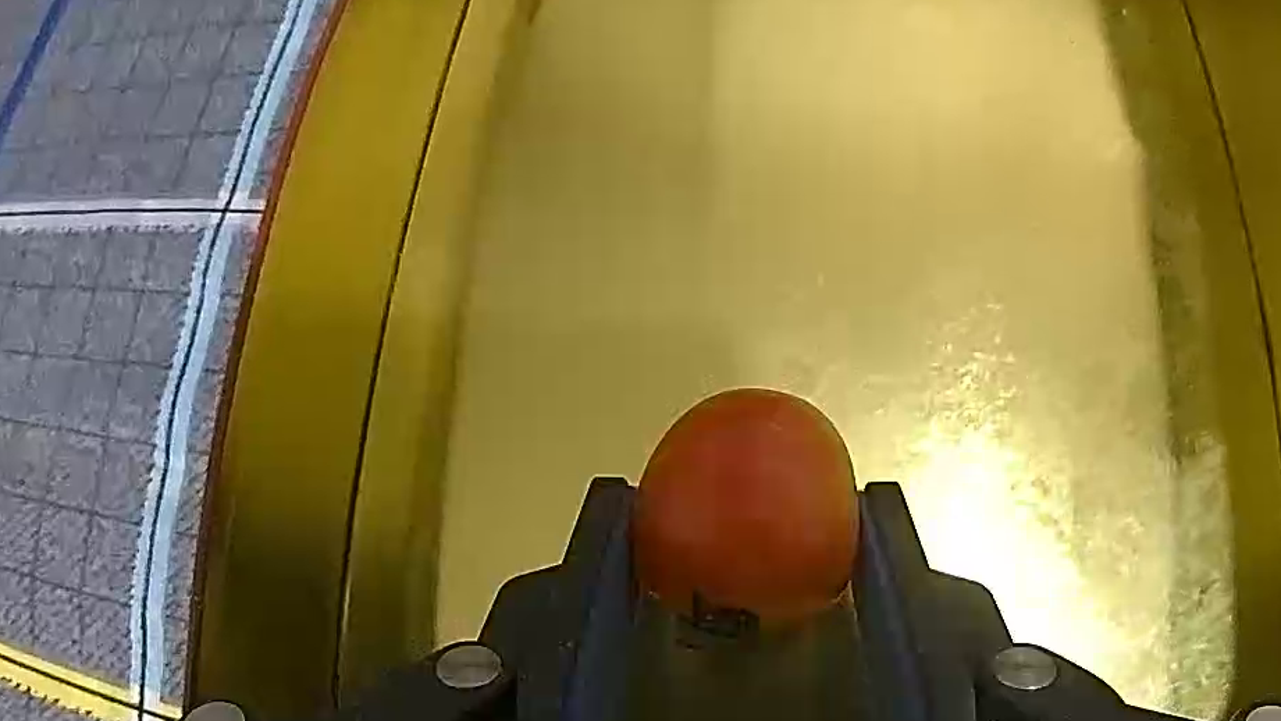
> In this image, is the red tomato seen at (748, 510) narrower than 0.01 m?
no
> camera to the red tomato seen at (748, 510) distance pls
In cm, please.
I'd estimate 10.8 cm.
